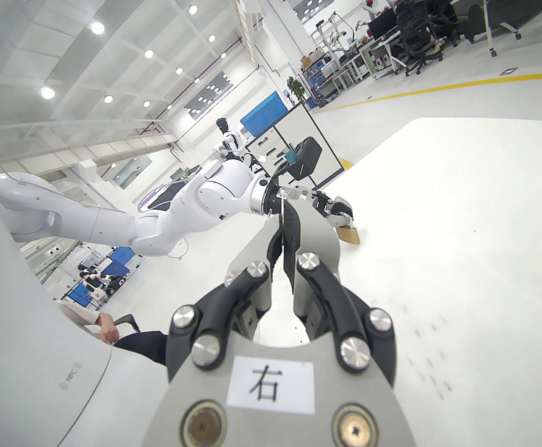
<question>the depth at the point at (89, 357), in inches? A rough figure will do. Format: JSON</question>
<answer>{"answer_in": 11}</answer>
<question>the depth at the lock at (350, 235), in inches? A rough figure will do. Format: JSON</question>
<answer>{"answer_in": 14}</answer>
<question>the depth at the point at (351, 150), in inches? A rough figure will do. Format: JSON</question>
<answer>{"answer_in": 101}</answer>
